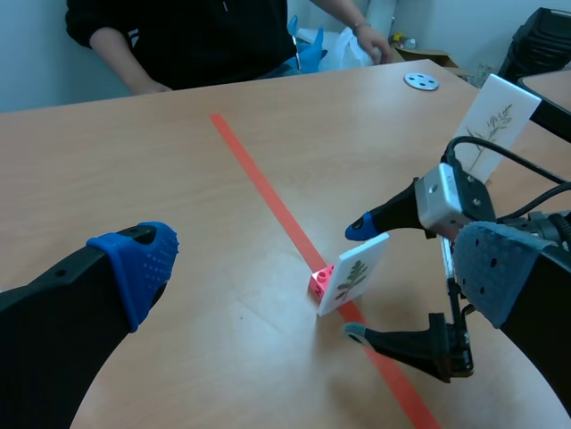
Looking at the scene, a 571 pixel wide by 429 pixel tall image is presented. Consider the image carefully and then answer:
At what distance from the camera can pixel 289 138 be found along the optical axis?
55.9cm

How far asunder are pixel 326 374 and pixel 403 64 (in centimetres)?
76.5

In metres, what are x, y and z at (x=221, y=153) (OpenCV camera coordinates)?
(-0.097, -0.099, 0.512)

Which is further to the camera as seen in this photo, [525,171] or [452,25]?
[452,25]

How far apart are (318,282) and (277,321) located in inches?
2.19

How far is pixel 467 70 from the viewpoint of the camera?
8.341 ft

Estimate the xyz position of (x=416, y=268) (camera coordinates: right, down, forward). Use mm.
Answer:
(149, 55, 408)

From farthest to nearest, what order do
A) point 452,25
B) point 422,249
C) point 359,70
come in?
1. point 452,25
2. point 359,70
3. point 422,249

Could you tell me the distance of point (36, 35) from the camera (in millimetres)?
794

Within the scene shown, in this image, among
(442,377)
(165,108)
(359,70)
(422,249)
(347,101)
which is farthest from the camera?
(359,70)

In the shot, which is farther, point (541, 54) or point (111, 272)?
point (541, 54)

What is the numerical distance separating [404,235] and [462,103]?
1.455 ft

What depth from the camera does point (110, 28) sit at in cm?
80.4

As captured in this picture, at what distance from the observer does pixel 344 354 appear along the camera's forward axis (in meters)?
0.327

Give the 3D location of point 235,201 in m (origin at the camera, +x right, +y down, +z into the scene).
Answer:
(-0.068, -0.025, 0.447)

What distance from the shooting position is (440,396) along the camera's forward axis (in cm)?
31.1

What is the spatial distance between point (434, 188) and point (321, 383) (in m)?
0.192

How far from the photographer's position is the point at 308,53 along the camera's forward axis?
1.968m

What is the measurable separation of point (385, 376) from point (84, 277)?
11.93 inches

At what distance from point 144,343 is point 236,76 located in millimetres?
740

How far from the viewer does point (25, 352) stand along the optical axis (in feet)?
0.211

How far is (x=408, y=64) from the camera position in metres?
0.833

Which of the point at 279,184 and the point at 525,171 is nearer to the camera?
the point at 279,184
